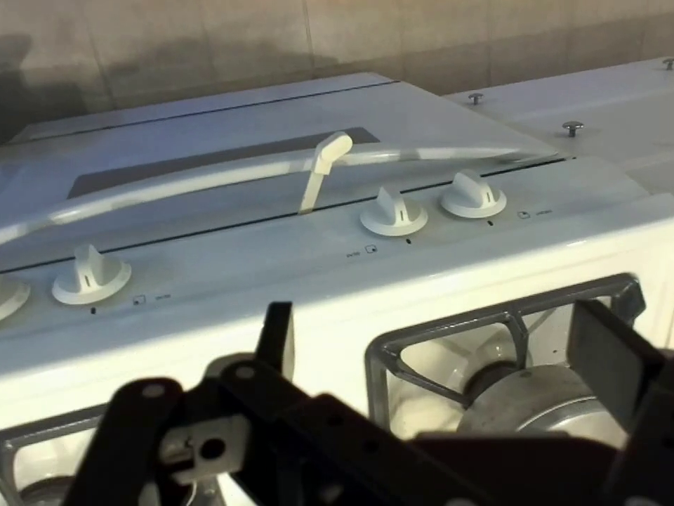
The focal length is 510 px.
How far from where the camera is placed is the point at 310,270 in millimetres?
412

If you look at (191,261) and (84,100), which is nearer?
(191,261)

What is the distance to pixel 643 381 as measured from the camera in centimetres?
12.2

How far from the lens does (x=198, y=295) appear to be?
394mm

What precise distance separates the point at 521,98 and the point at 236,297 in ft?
2.917

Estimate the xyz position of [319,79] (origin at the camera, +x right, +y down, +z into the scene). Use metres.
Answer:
(-0.039, -0.380, 1.133)

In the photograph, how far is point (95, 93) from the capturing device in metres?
1.130

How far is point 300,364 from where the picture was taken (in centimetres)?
41.1

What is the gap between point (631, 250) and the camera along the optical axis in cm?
44.7

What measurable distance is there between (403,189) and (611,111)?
610mm

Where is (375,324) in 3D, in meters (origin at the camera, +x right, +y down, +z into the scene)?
(0.031, 0.057, 0.413)

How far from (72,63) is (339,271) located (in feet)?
3.224

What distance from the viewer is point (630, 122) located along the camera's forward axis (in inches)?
32.82

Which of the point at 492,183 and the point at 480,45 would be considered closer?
the point at 492,183

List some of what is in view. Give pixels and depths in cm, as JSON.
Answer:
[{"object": "pot", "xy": [509, 405], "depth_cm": 41.2}, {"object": "white latch", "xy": [326, 159], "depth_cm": 45.9}]

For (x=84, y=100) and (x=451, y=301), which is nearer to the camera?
(x=451, y=301)

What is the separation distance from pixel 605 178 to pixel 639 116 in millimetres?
472

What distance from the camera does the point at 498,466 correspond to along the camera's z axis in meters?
0.088
